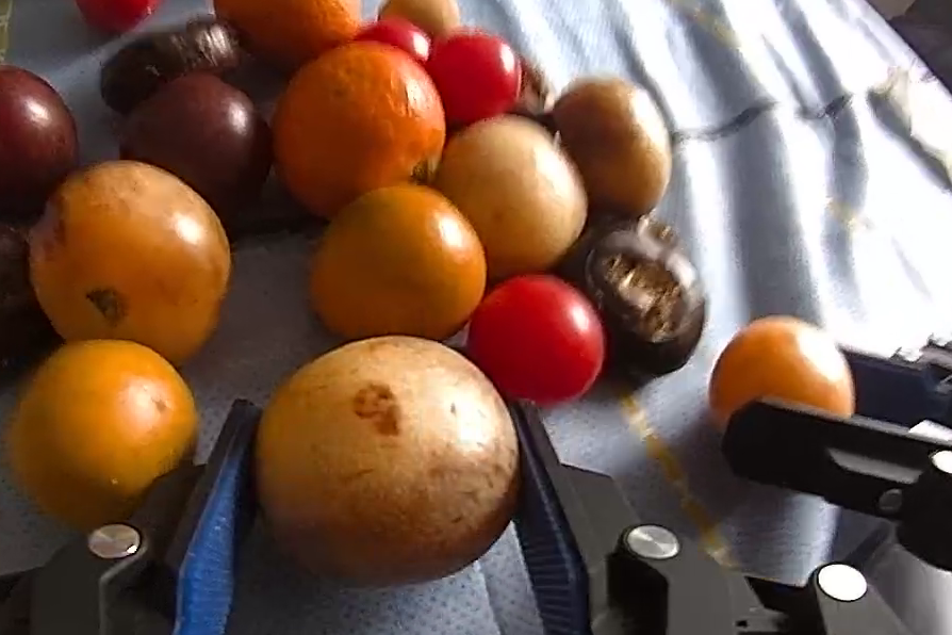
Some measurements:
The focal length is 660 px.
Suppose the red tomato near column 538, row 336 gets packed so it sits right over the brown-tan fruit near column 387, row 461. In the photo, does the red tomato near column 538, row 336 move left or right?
left
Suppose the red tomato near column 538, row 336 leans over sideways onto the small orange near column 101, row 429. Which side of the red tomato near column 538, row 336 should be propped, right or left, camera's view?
left
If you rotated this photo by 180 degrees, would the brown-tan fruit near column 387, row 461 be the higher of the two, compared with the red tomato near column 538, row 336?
yes
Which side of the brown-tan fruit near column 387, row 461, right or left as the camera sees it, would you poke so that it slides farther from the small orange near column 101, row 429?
left
